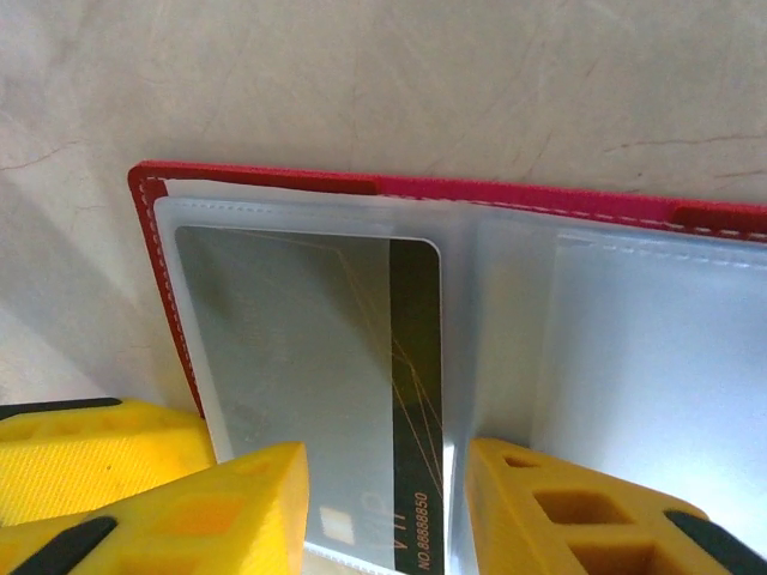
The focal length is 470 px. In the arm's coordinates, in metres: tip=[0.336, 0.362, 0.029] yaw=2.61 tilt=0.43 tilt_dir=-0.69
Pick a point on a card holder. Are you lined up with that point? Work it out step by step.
Card holder: pixel (592, 342)
Spot straight below the gripper: (392, 455)
Offset right in the picture ≈ 0.032 m
Offset up in the picture ≈ 0.032 m
Picture right, in the arm's axes = (cos(yaw), sin(yaw)) = (cos(2.61), sin(2.61)) = (-0.862, 0.507)
Picture up, in the arm's axes = (-sin(yaw), cos(yaw)) = (-0.507, -0.862)
Move = offset right · picture right + offset up · picture up = 0.032 · (-0.862, 0.507) + 0.032 · (-0.507, -0.862) = (-0.044, -0.011) m
Goal = tip + move = (0.336, 0.362) + (-0.044, -0.011) = (0.292, 0.351) m
Distance to move = √((-0.044)² + (-0.011)²) = 0.045 m
Lined up (within 0.02 m)? 0.045 ≥ 0.02, so no
